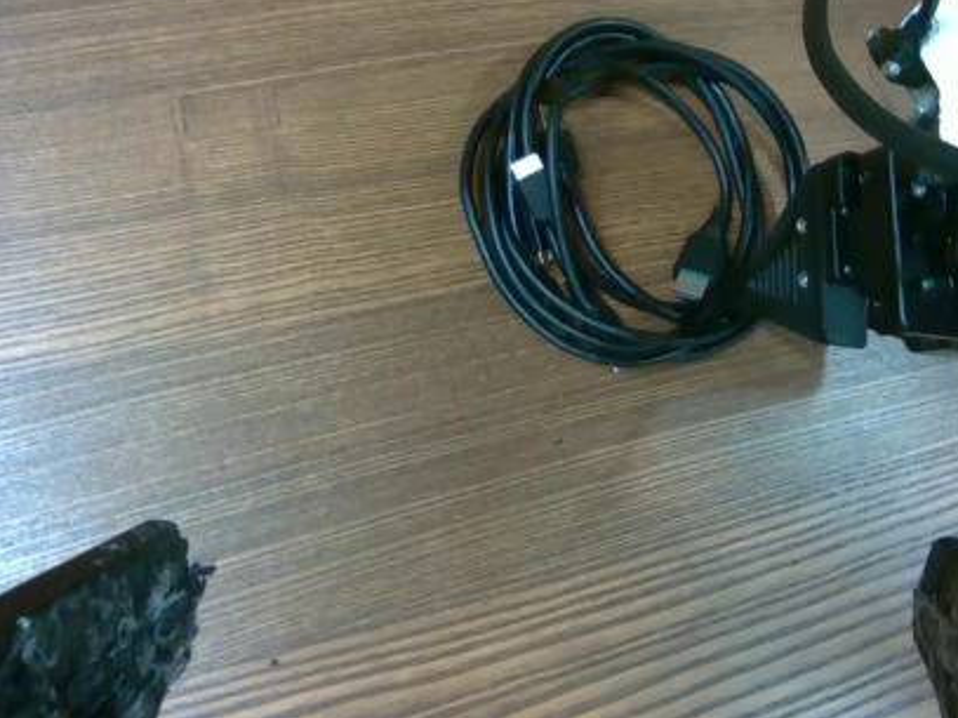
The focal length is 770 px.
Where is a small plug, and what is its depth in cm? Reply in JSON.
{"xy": [700, 260], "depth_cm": 33.9}
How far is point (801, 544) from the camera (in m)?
0.335
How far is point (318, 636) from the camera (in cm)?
27.8
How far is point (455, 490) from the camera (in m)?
0.302
